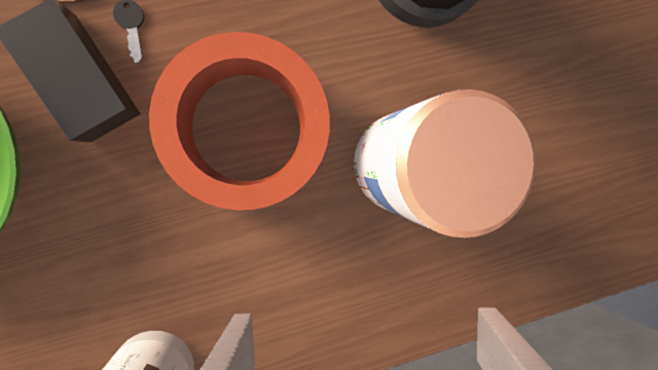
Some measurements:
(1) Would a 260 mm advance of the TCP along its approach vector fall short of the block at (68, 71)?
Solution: No.
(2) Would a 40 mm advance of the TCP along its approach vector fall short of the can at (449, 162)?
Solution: Yes.
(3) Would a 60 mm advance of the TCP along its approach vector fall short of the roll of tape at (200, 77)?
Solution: Yes.
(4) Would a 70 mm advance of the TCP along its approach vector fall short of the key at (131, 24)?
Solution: Yes.
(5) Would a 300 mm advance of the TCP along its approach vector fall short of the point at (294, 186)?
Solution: No.
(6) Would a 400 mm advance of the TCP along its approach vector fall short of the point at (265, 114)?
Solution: No.
